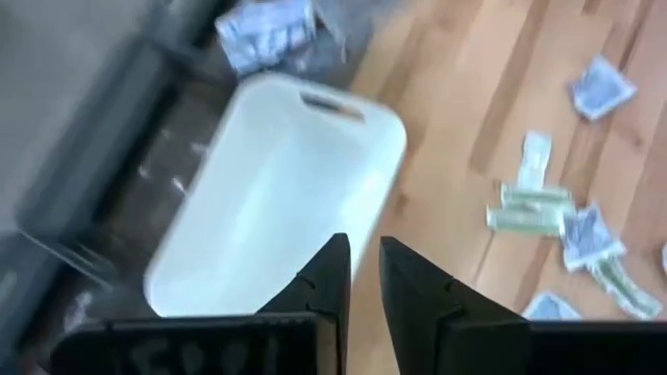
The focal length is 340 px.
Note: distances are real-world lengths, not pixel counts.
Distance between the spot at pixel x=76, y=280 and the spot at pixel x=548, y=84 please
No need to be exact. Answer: 477mm
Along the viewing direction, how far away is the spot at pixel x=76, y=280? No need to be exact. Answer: 326mm
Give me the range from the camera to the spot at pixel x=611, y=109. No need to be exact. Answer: 280mm
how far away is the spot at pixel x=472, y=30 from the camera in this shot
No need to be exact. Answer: 321mm
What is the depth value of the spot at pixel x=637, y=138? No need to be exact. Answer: 271mm
